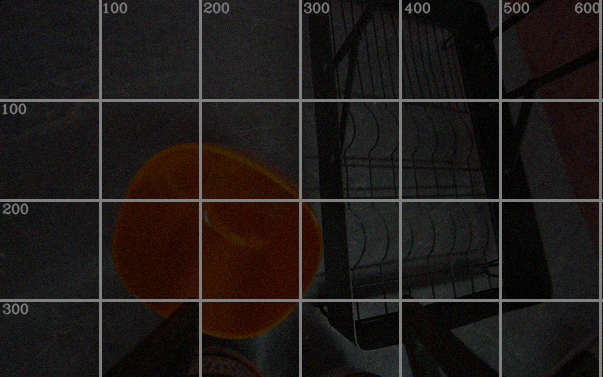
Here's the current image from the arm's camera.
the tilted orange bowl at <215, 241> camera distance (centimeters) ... 19
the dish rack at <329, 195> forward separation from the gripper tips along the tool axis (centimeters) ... 13
